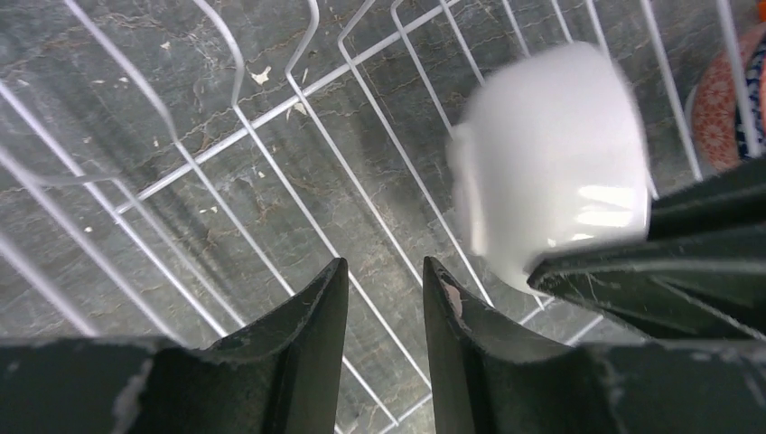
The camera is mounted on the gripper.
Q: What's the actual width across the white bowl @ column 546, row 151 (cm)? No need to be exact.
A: 7
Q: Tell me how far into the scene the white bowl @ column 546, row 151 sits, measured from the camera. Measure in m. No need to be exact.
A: 0.13
